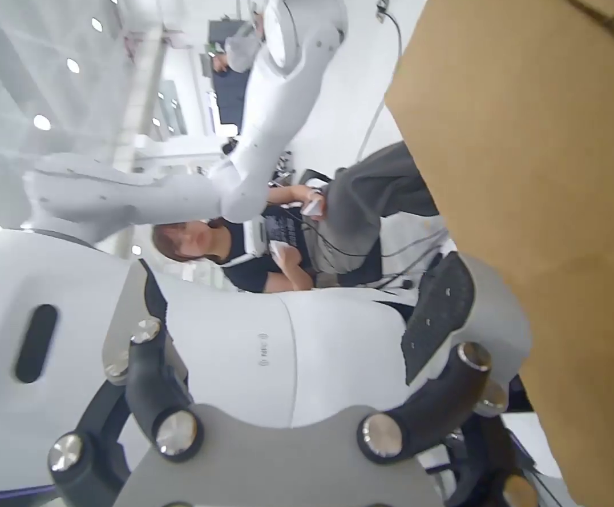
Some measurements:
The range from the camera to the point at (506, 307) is 0.08 m.
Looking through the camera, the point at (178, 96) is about 5.12 m away.
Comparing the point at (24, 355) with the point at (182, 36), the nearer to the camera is the point at (24, 355).
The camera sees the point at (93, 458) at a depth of 0.06 m.
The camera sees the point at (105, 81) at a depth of 4.55 m.
